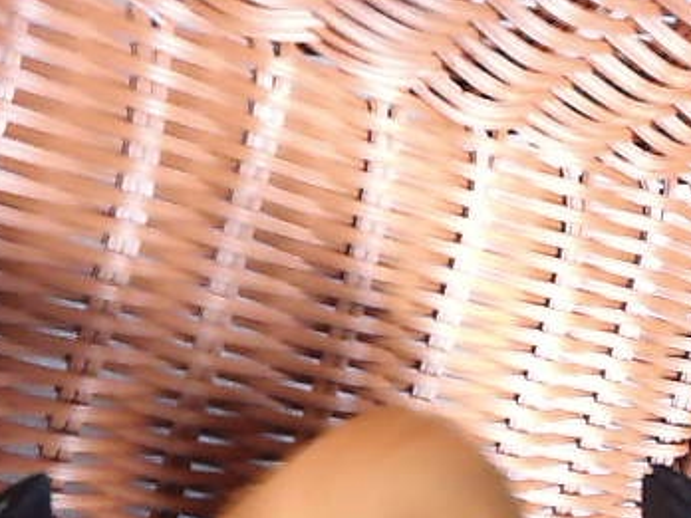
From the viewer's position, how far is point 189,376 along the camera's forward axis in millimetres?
169

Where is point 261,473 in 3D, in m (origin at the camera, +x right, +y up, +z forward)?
(-0.017, -0.042, 0.175)

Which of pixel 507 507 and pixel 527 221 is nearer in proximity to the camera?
pixel 507 507

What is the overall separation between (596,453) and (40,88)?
0.137 meters

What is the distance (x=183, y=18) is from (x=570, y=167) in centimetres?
8.6

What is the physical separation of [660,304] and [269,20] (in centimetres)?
10.7

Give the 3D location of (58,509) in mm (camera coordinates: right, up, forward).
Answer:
(-52, -46, 163)

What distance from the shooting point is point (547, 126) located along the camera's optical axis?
18.6 centimetres

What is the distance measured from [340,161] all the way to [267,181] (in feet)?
0.050

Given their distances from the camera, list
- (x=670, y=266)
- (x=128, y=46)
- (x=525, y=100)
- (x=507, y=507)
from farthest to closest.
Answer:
(x=670, y=266) → (x=525, y=100) → (x=128, y=46) → (x=507, y=507)

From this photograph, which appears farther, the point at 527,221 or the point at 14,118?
the point at 527,221

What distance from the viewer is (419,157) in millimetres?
181

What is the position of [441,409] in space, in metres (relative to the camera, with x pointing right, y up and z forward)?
(0.020, -0.032, 0.186)

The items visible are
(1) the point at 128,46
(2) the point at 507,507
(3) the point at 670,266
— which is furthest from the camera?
(3) the point at 670,266

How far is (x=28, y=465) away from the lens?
160 mm

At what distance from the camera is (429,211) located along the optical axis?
0.183 metres

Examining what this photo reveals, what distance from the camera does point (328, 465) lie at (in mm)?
139

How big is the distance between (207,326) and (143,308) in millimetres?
12

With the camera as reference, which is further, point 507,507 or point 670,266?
point 670,266

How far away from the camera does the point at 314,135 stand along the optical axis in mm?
173

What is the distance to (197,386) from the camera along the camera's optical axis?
0.169 m

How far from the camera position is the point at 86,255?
159 mm

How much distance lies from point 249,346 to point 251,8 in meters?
0.062
